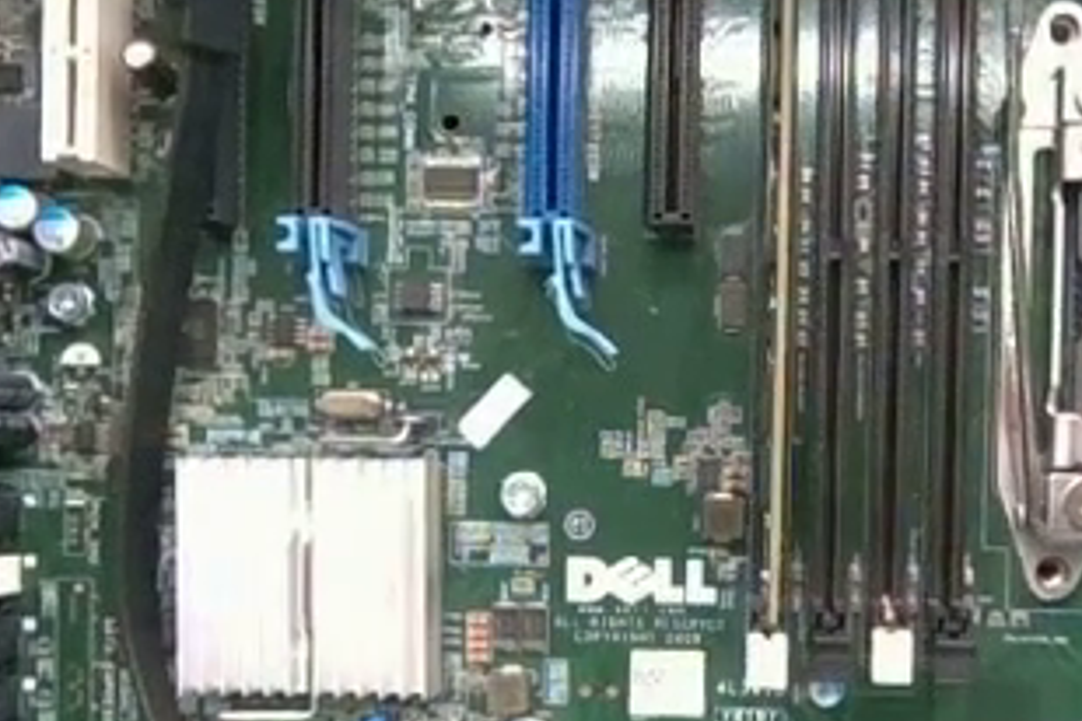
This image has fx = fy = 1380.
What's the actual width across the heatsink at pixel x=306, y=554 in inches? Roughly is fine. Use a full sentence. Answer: The heatsink at pixel x=306, y=554 is approximately 2in in width.
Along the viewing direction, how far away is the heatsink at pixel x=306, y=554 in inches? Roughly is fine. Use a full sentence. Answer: From the look of it, the heatsink at pixel x=306, y=554 is 9in from the camera.
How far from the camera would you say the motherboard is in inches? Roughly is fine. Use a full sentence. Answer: Measured from the camera, the motherboard is 9in away.
